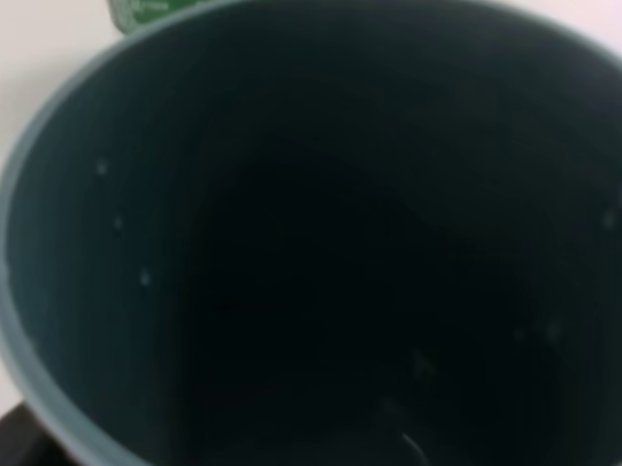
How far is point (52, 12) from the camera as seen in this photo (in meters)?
0.35

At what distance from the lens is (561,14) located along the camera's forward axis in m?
0.34

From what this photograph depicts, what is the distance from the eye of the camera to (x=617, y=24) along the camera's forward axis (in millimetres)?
333

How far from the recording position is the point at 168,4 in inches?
10.19

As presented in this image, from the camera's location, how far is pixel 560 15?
0.34m
